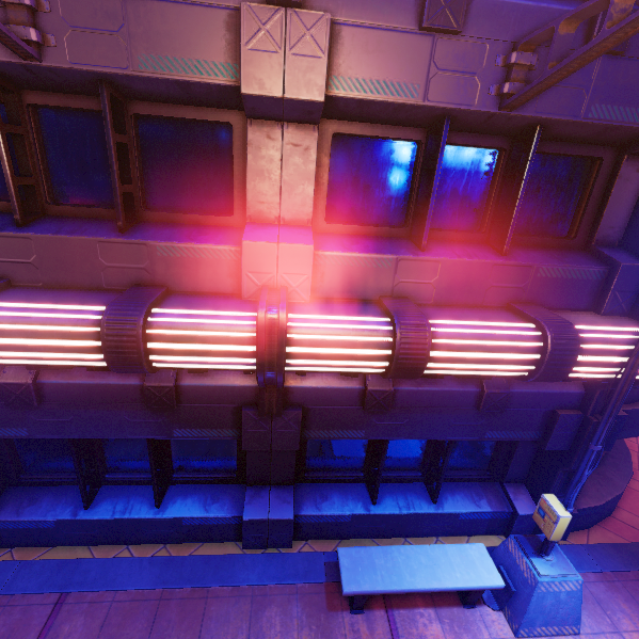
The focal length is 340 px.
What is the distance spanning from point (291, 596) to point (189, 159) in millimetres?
6713

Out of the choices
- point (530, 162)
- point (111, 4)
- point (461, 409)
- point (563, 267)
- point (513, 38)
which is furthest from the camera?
point (461, 409)

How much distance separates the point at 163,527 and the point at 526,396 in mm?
6439

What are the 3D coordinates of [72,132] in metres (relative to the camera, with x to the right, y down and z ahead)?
(-3.08, -2.32, 4.15)

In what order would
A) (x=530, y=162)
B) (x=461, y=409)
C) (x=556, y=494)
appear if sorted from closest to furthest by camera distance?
(x=530, y=162) → (x=461, y=409) → (x=556, y=494)

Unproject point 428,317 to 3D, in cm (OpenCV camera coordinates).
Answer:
(135, -3, 427)

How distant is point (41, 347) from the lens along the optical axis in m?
3.58

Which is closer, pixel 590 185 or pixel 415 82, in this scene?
pixel 415 82

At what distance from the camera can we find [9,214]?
4217 mm

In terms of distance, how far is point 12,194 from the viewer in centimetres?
386

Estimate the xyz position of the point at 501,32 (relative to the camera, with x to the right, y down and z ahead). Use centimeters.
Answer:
(192, -302, 356)

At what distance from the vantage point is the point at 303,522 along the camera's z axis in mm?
6179

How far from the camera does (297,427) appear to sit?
5.18 metres

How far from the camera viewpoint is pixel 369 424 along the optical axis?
5.45m

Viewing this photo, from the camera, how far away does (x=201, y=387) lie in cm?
490

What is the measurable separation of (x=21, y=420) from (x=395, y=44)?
6.79 meters

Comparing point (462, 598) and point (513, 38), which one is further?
point (462, 598)

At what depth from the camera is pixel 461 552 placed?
567 centimetres

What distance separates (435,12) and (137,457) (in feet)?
25.1

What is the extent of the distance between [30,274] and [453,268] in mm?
5322

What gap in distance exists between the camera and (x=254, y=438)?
17.0 ft

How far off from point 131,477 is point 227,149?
5828 millimetres
